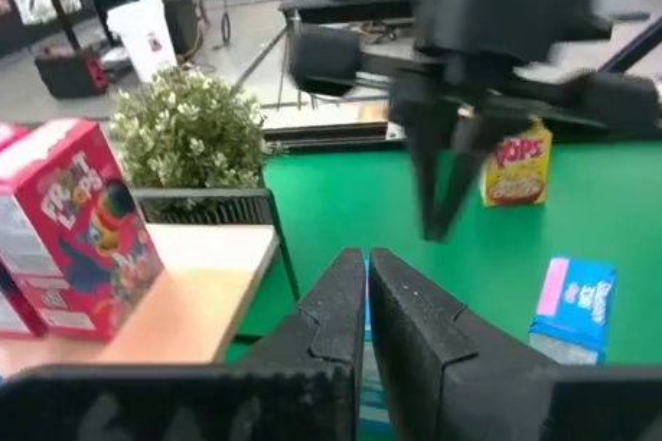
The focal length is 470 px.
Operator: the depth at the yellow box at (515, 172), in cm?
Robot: About 54.4 centimeters from the camera.
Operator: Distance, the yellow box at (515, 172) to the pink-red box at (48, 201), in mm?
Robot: That's roughly 475 millimeters.
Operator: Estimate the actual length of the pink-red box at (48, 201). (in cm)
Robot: About 12.4 centimeters.
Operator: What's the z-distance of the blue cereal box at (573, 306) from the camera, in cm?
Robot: Depth: 28.6 centimeters.
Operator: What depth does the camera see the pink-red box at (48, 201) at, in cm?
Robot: That's 24.9 centimeters.
